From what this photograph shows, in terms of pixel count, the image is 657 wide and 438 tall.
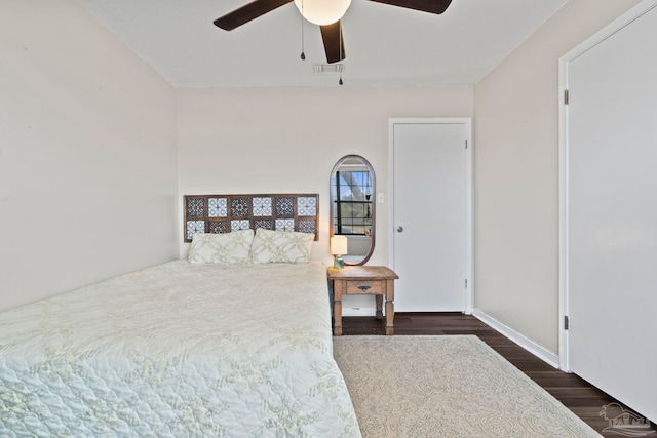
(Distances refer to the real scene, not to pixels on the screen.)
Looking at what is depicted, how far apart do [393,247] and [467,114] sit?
5.58 feet

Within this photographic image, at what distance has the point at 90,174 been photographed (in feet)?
6.70

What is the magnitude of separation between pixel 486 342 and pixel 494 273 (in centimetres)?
69

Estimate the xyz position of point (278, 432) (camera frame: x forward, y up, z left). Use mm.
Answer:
(1028, -756, 176)

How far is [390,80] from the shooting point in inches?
121

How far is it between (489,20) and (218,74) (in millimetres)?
2416

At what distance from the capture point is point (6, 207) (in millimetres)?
1527

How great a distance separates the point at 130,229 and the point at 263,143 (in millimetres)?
1526

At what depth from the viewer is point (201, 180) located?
3242 mm

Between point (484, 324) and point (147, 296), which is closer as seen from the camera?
point (147, 296)

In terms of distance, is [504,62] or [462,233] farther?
[462,233]

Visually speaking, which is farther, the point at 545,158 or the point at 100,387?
the point at 545,158

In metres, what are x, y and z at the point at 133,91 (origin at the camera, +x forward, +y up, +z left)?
(2.51, 1.10, 1.68)

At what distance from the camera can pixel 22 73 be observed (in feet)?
5.25

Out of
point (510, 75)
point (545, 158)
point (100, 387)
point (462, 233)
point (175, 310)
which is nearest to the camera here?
point (100, 387)

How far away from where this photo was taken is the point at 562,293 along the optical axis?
6.62 feet

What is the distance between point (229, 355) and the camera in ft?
3.51

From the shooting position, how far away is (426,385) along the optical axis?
1862 millimetres

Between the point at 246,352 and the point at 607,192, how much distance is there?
6.95 ft

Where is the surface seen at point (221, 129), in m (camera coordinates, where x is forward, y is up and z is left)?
(3.22, 0.99, 1.19)

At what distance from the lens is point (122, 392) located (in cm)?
104

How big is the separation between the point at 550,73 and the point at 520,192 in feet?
2.97

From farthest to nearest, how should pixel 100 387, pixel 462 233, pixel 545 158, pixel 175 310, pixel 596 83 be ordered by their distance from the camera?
1. pixel 462 233
2. pixel 545 158
3. pixel 596 83
4. pixel 175 310
5. pixel 100 387
